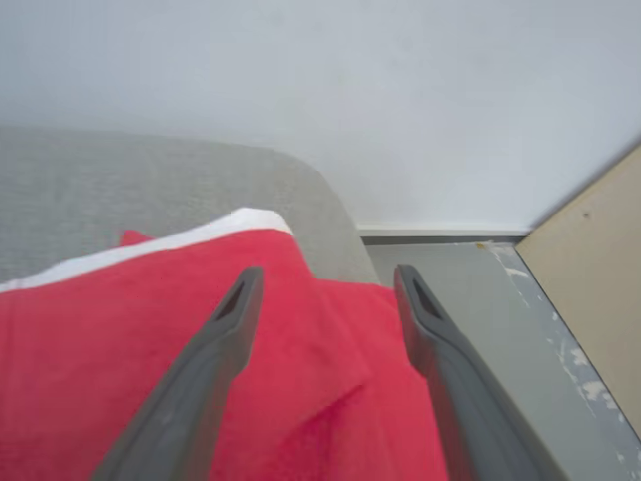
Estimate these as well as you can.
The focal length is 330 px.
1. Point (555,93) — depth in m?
0.514 m
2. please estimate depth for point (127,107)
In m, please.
0.385 m
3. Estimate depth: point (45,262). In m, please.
0.186 m
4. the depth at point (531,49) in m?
0.446 m
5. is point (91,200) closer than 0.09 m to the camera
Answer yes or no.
No
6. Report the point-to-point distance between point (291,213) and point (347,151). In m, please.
0.243 m
